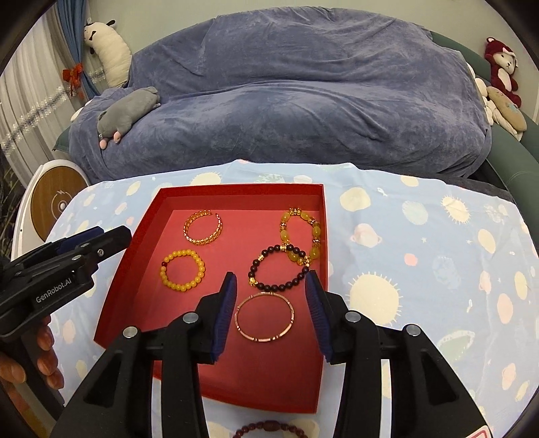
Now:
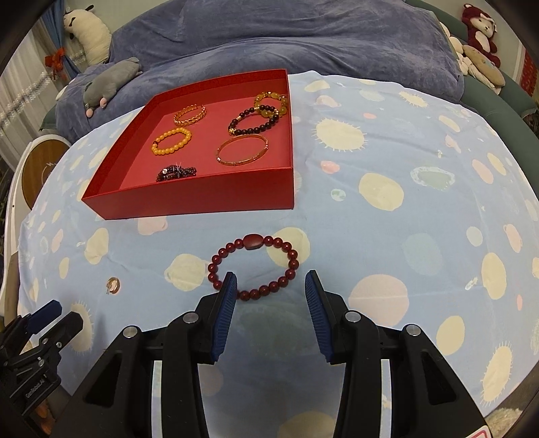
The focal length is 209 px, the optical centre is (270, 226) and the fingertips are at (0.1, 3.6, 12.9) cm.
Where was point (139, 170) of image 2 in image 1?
[149, 299]
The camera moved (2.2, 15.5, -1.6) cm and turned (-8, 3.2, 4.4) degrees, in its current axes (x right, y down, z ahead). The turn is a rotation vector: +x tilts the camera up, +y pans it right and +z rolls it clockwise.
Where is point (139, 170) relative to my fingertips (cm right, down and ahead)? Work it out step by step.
Match in image 1: (149, 299)
Lens distortion: too large to triangulate
Estimated depth ~ 24.5 cm
Right of the camera ~ -18.4 cm
Down from the camera ~ -8.0 cm
From the fingertips = (right, down, depth) - fingertips = (-18.4, -8.0, 24.5) - (0.1, 3.6, 12.9) = (-18.5, -11.6, 11.6) cm
Would closing now pinch that exact spot? no
